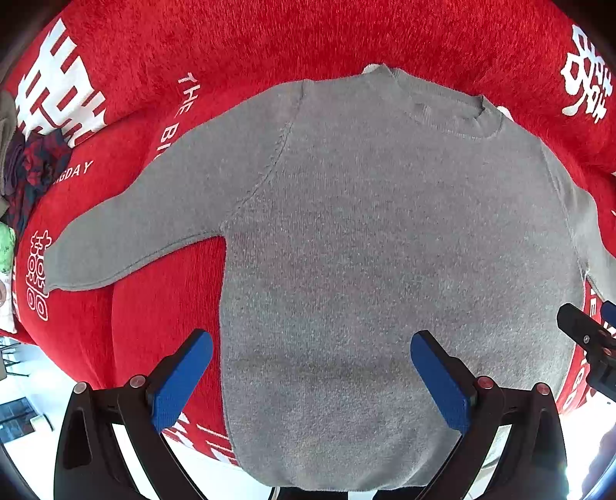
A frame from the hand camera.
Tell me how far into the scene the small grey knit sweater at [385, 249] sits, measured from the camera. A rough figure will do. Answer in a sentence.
It's roughly 0.17 m from the lens.
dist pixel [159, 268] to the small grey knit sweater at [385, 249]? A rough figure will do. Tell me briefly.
Roughly 0.21 m.
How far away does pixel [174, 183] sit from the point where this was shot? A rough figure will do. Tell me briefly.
Estimated at 0.21 m.
